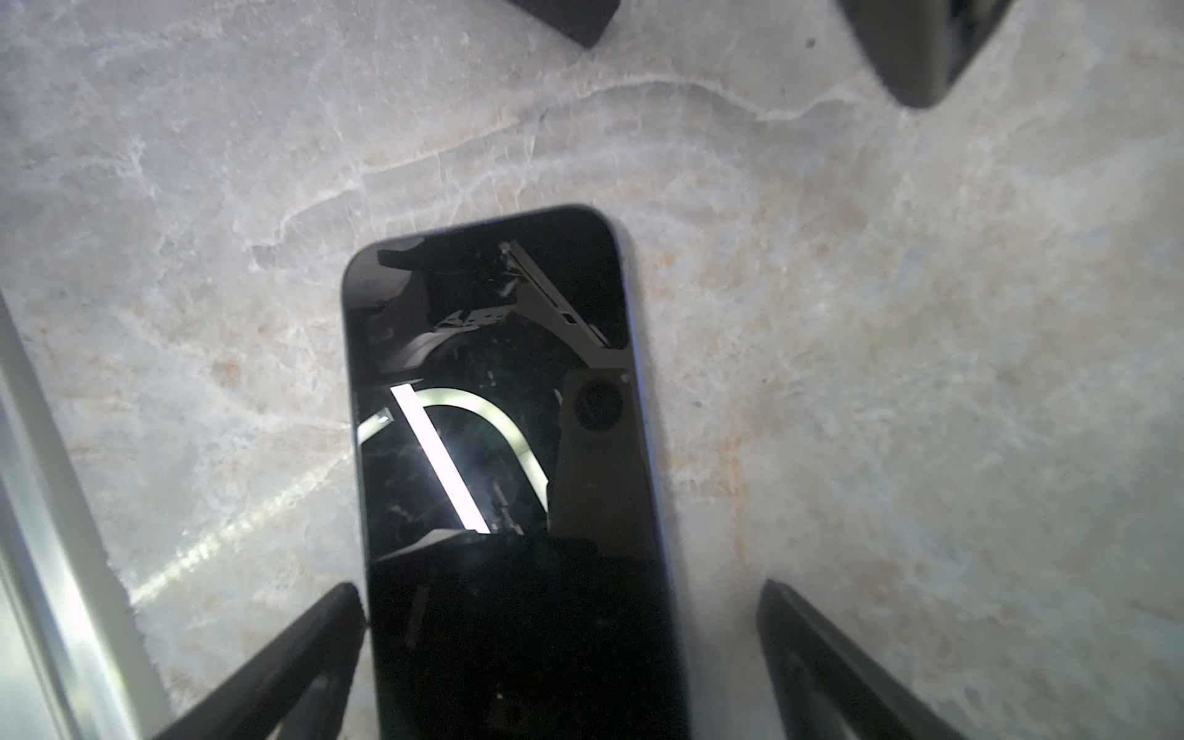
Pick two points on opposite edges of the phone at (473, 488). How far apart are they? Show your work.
Real size ≈ 7.0 cm
Edge pixels: (361, 500), (651, 470)
Size in pixels = √((651 − 361)² + (500 − 470)²) = 292 px
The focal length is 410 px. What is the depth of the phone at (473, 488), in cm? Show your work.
Distance from the camera = focal length × real size ÷ size in pixels = 410 × 7.0 ÷ 292 = 9.8 cm
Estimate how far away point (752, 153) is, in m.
0.109
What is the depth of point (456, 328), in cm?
10.3
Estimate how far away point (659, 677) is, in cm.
9.4
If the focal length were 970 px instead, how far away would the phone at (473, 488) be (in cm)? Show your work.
Distance from the camera = focal length × real size ÷ size in pixels = 970 × 7.0 ÷ 292 = 23.3 cm
